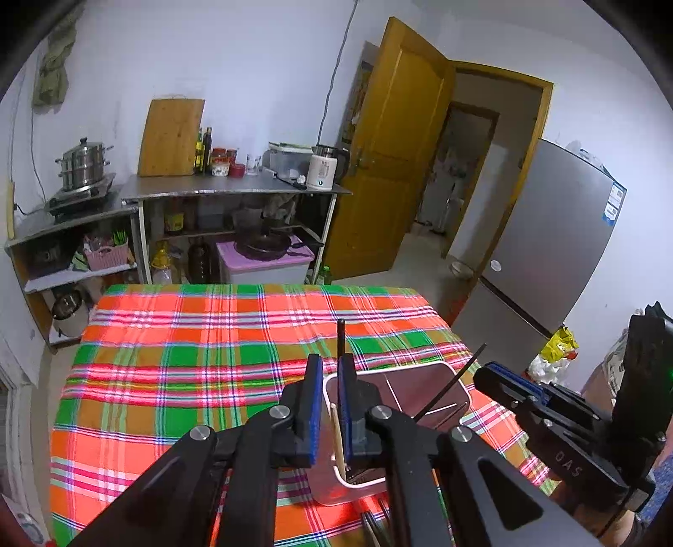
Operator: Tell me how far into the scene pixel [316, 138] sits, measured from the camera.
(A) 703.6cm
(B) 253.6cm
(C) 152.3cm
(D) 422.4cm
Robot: (C)
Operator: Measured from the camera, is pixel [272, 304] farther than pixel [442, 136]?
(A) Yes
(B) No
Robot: (B)
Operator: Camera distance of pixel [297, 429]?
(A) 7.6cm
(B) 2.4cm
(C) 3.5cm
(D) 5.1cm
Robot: (A)
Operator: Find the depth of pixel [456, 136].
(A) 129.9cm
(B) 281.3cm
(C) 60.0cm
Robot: (B)
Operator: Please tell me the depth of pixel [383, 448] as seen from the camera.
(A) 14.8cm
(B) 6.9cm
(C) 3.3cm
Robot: (B)
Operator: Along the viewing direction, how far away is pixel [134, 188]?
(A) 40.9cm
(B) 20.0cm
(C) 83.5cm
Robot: (C)
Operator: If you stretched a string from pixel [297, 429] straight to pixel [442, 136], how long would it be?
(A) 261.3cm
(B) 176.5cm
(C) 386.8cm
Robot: (C)
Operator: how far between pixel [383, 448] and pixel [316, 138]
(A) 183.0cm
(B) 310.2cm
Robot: (A)
